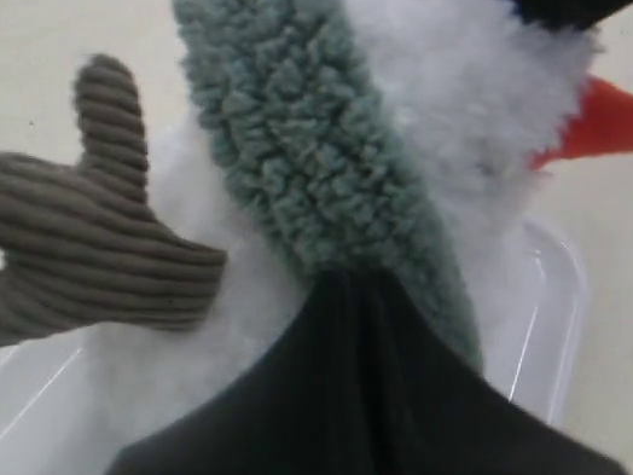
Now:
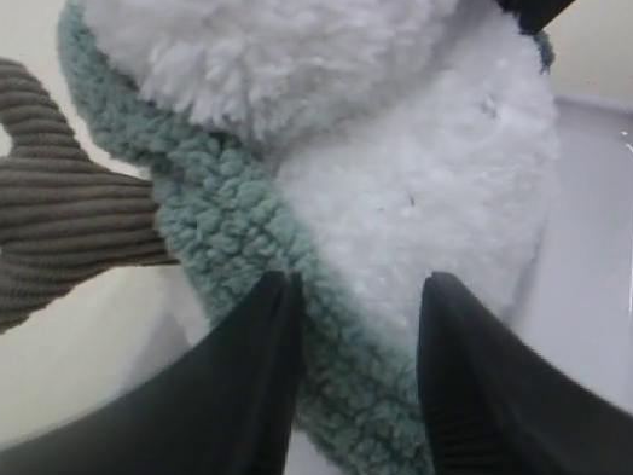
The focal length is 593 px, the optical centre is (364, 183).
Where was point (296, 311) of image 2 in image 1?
on the gripper
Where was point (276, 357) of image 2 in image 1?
on the gripper
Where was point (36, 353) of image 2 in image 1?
out of view
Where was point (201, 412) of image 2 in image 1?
on the gripper
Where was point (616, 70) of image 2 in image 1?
[542, 184]
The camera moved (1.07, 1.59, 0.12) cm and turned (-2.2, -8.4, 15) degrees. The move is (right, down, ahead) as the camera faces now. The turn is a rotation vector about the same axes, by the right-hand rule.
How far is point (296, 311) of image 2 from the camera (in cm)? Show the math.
Same point in image 1: it moves with the camera, so can't triangulate
Depth ≈ 10.8 cm
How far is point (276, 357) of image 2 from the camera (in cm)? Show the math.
Same point in image 1: it moves with the camera, so can't triangulate
Depth ≈ 9.0 cm
